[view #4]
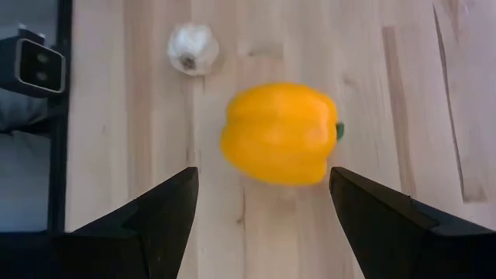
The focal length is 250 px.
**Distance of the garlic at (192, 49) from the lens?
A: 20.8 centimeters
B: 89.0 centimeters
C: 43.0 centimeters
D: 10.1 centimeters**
A: 20.8 centimeters

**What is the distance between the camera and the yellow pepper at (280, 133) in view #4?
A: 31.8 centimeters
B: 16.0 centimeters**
B: 16.0 centimeters

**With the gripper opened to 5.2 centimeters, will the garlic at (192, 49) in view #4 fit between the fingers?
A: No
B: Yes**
B: Yes

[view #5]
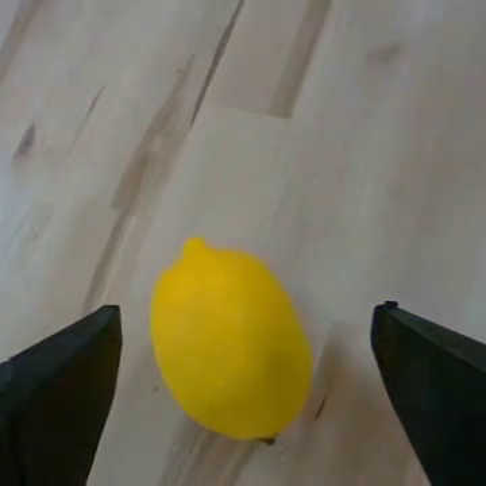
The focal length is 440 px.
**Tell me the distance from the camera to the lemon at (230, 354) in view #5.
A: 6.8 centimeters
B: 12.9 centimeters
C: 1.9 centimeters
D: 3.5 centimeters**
B: 12.9 centimeters

